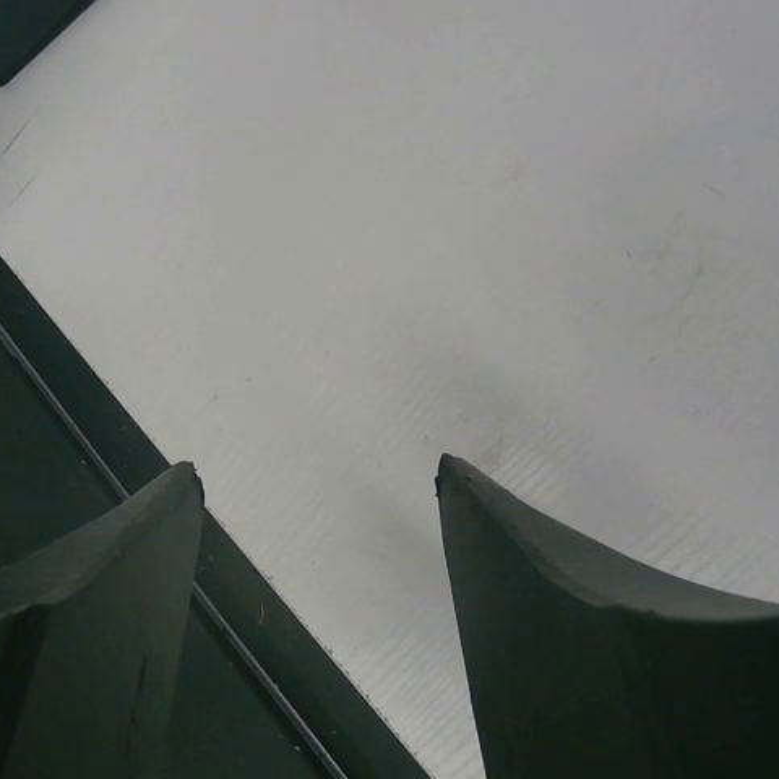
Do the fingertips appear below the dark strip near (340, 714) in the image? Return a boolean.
False

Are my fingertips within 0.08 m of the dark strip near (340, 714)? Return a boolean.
False

